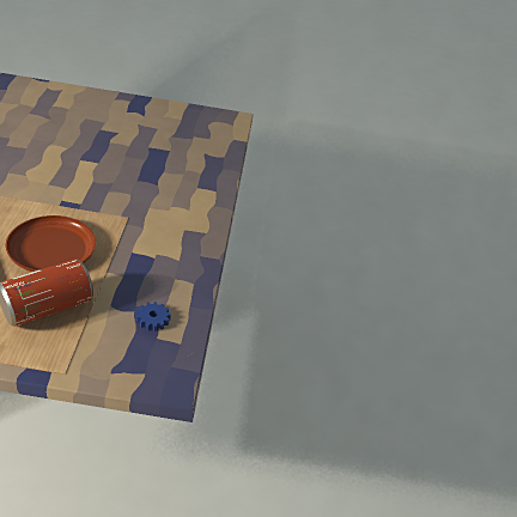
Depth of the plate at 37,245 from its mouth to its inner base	1.4 centimetres
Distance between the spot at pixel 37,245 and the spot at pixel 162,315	25.6 centimetres
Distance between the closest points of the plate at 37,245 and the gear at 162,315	12.7 centimetres
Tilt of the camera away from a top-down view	49°
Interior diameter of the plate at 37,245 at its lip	13.5 centimetres
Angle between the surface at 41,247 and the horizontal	0°
